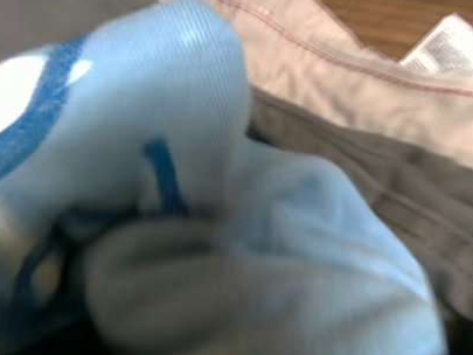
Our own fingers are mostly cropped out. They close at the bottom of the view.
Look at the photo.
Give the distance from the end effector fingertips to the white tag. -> 15.9 cm
